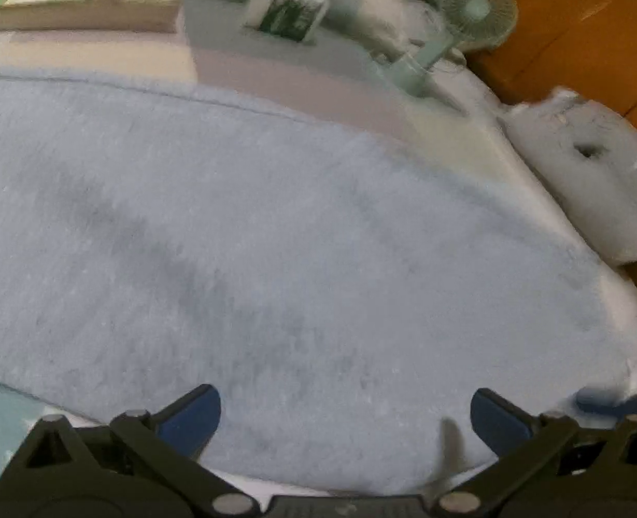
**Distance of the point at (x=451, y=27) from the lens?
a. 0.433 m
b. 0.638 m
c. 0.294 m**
a.

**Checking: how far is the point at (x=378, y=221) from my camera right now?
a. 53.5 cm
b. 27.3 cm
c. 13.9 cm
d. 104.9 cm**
b.

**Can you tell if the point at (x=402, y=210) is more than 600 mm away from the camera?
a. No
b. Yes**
a.

